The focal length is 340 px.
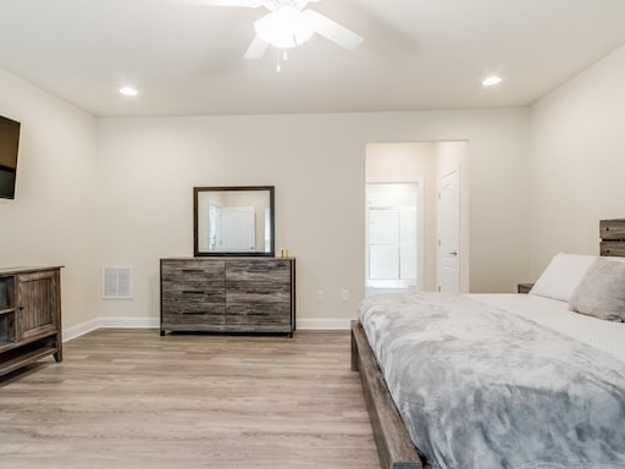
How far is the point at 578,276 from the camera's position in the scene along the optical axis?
2502 mm

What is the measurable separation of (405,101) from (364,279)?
209cm

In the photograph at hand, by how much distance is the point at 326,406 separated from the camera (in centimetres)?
221

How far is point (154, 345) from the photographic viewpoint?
3.54 m

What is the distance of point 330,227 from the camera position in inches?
165

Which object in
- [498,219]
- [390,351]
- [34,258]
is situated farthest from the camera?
[498,219]

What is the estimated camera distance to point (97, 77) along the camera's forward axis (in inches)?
126

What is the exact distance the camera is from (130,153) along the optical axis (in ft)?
14.1

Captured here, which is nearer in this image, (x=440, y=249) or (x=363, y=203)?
(x=363, y=203)

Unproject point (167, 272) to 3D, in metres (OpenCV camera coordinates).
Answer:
(-1.64, 0.44, 3.86)

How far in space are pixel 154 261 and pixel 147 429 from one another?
2.64 m

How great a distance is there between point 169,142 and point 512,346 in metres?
4.21

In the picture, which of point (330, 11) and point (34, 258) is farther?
point (34, 258)

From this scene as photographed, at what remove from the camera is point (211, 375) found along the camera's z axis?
8.91 feet

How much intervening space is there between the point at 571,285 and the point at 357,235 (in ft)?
7.17

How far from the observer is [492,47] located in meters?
2.68

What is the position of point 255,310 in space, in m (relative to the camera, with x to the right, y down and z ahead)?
(-0.64, 0.86, 3.80)

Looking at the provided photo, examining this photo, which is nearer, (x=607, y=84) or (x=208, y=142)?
(x=607, y=84)

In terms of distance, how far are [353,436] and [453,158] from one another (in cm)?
387

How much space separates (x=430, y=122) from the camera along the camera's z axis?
408 centimetres

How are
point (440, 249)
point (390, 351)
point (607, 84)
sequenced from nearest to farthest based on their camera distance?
point (390, 351), point (607, 84), point (440, 249)

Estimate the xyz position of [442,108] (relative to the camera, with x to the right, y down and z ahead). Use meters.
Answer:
(1.53, -1.48, 4.01)

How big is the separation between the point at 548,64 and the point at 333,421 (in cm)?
337
